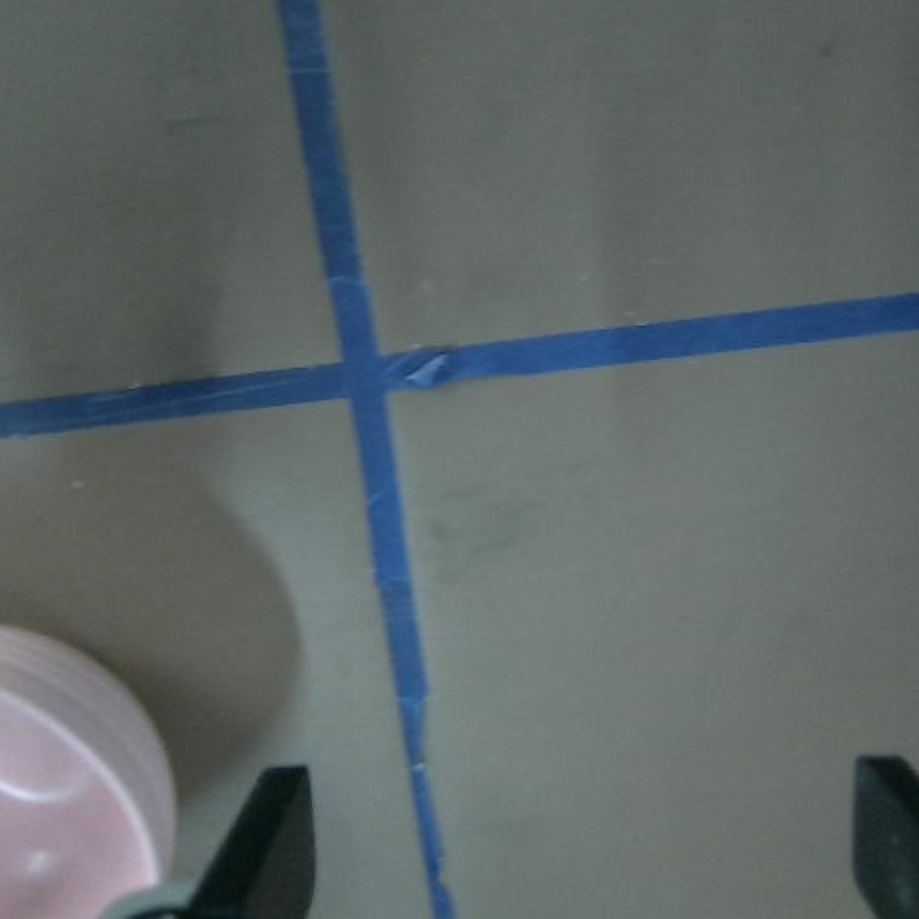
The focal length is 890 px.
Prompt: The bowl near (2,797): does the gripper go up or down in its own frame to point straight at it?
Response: down

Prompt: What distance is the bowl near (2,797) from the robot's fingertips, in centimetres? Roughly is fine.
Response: about 20 centimeters

